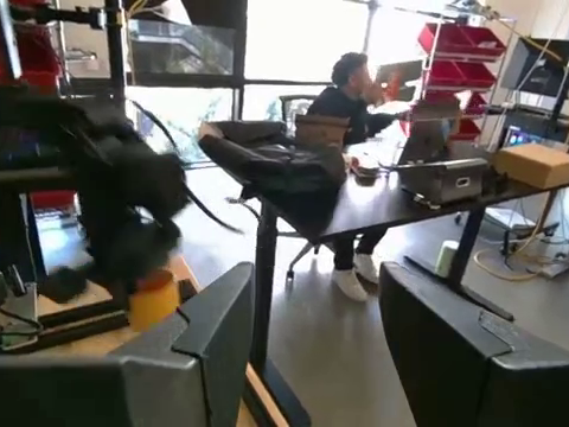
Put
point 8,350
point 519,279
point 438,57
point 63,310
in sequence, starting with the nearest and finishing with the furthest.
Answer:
point 8,350
point 63,310
point 519,279
point 438,57

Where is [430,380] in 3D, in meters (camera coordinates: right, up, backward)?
(0.029, -0.033, -0.076)

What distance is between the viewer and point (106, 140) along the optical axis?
0.42 metres

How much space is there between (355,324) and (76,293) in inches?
69.08

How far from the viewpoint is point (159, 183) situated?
0.41 metres

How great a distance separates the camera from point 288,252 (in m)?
2.64

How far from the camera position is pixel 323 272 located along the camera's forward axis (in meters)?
2.43

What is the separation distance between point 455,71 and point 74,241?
4.07m

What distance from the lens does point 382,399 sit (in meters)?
1.59

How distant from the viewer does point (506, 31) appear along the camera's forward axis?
4.13m

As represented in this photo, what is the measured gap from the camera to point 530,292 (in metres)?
2.43

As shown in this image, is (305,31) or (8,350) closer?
(8,350)

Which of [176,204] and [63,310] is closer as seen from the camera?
[176,204]

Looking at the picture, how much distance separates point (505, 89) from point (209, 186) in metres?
2.60

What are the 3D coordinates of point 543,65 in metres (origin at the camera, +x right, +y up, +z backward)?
(1.788, 1.019, -2.624)

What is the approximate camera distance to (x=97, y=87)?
2.75 m

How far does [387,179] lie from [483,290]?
1366 millimetres

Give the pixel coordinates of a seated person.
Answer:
[357,88]
